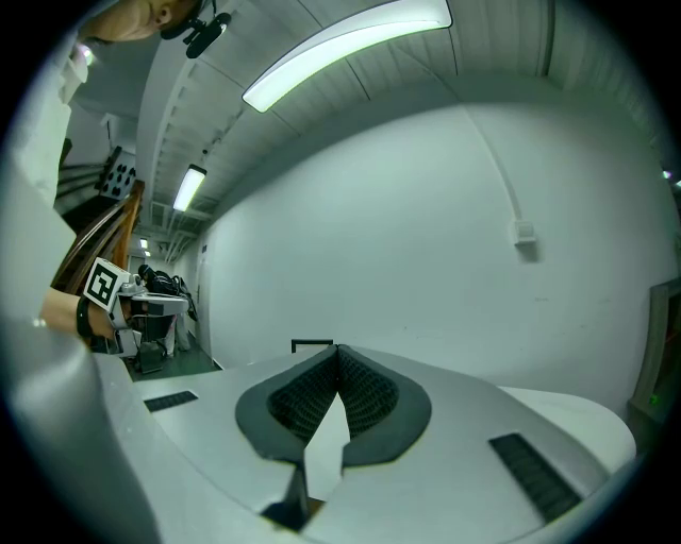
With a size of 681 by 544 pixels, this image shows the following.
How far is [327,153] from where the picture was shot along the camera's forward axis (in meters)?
1.031

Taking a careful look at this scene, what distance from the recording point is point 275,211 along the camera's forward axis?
126.0 centimetres

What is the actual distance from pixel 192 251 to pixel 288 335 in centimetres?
423.5

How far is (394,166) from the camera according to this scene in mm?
752

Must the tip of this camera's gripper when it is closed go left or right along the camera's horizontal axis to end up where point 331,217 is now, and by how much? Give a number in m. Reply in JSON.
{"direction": "left", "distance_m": 0.048}

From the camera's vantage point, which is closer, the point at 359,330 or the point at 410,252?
the point at 410,252

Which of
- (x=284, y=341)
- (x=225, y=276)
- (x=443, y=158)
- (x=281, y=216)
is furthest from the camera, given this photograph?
(x=225, y=276)

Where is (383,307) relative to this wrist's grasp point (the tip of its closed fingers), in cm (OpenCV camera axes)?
(20.2, 11.9, 60.5)

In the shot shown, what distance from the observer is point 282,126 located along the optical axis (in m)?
1.158

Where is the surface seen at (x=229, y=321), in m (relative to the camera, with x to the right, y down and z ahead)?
(-1.237, 0.575, 1.545)

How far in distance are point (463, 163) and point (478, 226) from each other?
1.077 feet

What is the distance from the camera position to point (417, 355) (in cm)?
60.3

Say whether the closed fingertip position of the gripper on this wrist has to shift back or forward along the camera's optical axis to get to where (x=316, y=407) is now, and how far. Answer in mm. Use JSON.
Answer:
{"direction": "back", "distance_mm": 26}

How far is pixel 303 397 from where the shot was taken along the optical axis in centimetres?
7.2

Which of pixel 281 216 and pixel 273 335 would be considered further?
pixel 281 216

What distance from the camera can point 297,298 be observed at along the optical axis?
100.0 cm

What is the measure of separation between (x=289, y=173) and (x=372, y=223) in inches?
37.62

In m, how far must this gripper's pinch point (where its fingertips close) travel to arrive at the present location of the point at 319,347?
0.506

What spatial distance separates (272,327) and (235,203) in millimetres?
1742

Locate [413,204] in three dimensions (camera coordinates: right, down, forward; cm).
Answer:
(33.9, -30.6, 68.7)

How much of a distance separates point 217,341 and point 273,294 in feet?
4.958

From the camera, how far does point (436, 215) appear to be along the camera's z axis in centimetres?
62.7

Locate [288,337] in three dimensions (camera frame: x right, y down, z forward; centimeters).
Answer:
(-34.6, 45.3, 100.8)

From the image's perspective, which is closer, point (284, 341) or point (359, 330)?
point (359, 330)

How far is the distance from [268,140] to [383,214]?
150.4 centimetres

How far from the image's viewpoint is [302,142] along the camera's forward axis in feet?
4.030

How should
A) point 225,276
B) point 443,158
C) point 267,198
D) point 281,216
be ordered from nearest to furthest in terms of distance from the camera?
point 443,158 → point 281,216 → point 267,198 → point 225,276
